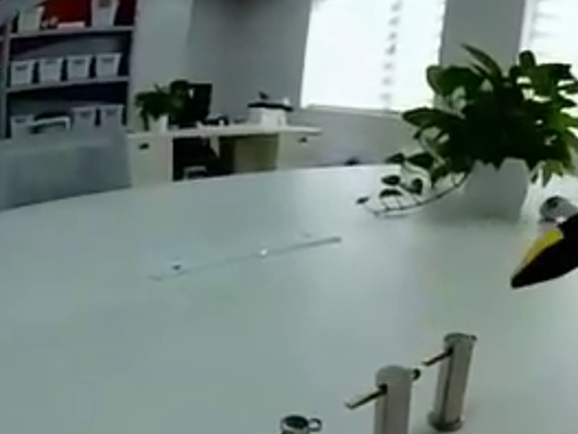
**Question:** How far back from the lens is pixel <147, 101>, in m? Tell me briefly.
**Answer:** From the lens, pixel <147, 101> is about 3.373 metres away.

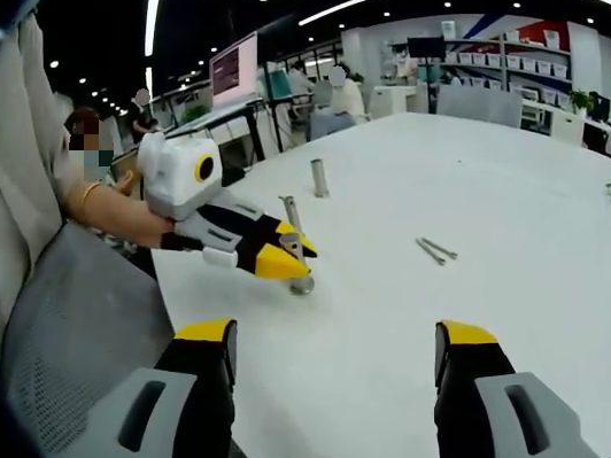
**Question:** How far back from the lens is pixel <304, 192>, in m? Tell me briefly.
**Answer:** From the lens, pixel <304, 192> is about 0.450 metres away.

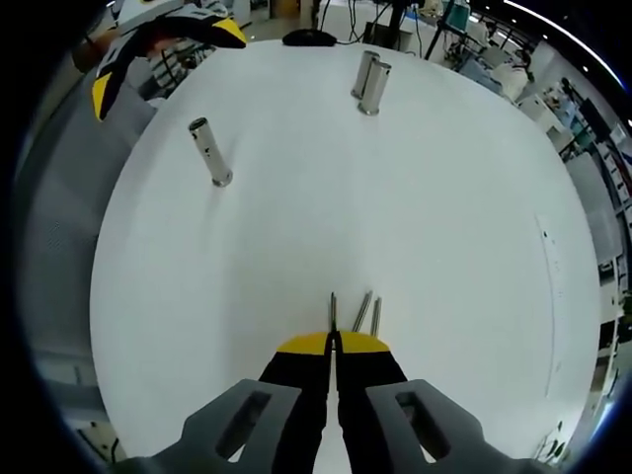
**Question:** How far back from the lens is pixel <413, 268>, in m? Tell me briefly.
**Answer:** From the lens, pixel <413, 268> is about 0.147 metres away.

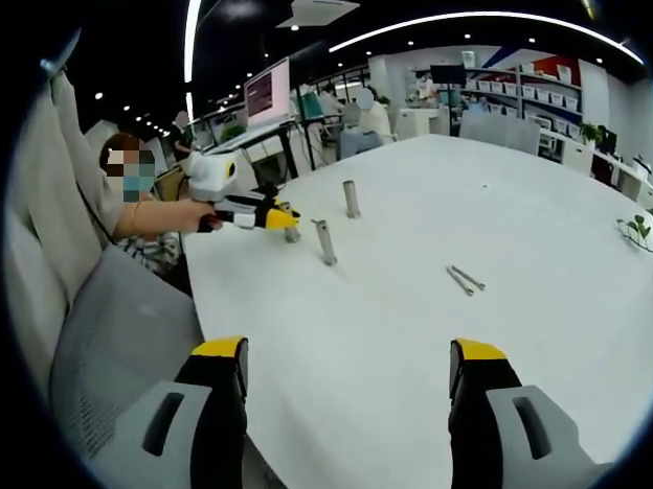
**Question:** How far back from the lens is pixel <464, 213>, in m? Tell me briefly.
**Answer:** From the lens, pixel <464, 213> is about 0.330 metres away.

